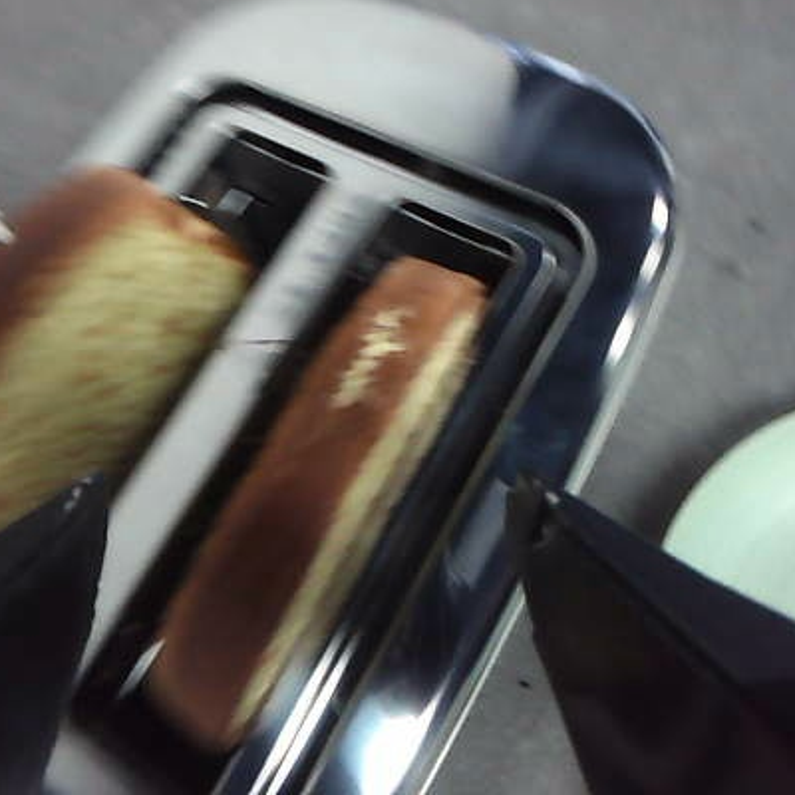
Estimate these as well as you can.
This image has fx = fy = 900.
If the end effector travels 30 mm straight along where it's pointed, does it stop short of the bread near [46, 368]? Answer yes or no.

Yes.

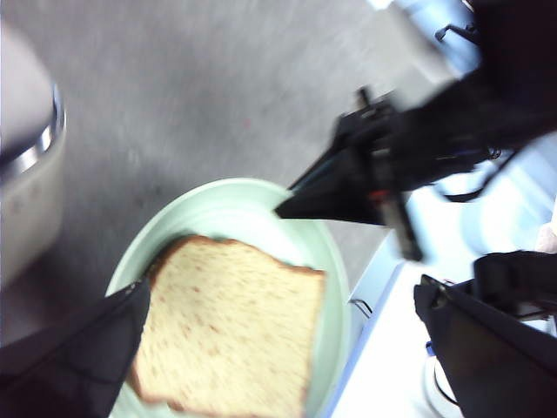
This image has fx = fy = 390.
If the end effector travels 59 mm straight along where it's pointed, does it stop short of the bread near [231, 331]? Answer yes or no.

Yes.

